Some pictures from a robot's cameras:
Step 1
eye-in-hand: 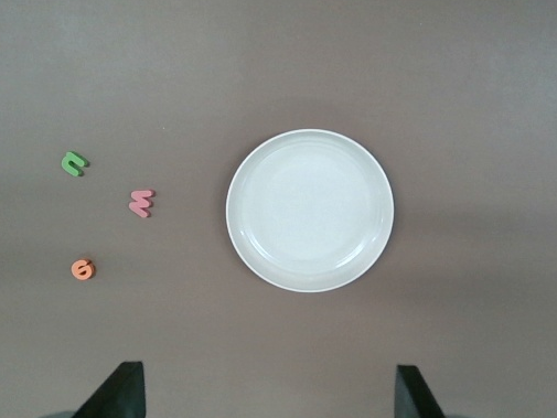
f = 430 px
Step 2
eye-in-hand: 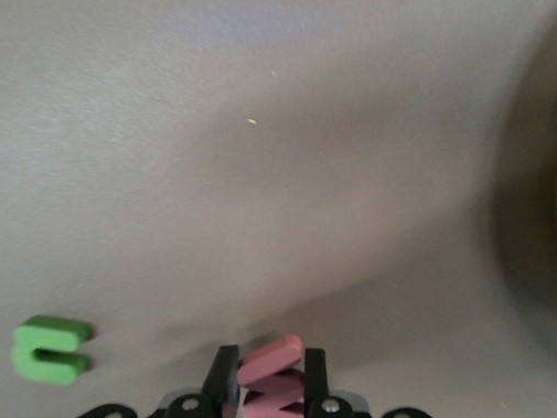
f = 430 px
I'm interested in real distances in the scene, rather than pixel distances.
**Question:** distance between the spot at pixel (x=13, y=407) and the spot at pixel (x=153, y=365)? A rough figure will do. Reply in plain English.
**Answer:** ~0.06 m

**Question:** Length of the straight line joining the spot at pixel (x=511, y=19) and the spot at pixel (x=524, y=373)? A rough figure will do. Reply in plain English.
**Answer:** Somewhere around 0.14 m.

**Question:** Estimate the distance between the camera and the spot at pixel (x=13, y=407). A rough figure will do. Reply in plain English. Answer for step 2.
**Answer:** About 0.18 m.

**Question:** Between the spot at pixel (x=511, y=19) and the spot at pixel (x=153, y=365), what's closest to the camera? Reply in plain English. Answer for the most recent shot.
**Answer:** The spot at pixel (x=511, y=19) is nearer the lens.

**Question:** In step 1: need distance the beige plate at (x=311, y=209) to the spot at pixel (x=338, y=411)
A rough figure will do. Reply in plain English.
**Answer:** They're about 0.29 m apart.

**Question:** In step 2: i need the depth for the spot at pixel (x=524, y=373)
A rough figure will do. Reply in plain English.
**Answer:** Close to 0.17 m.

